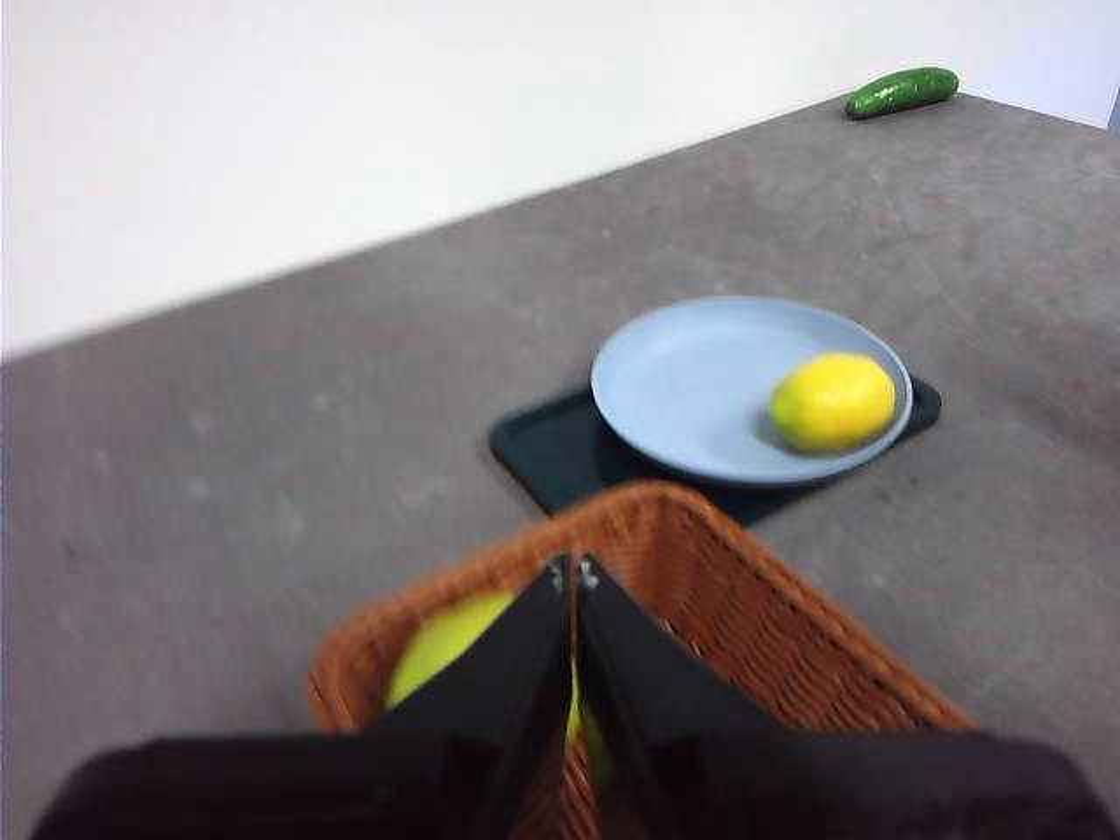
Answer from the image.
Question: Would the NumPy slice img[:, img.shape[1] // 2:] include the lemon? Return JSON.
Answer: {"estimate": "yes"}

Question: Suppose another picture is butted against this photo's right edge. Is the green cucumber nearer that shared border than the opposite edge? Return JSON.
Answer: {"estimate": "yes"}

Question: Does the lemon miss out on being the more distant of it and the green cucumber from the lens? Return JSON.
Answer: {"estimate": "yes"}

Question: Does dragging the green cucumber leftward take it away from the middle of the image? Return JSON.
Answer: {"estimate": "no"}

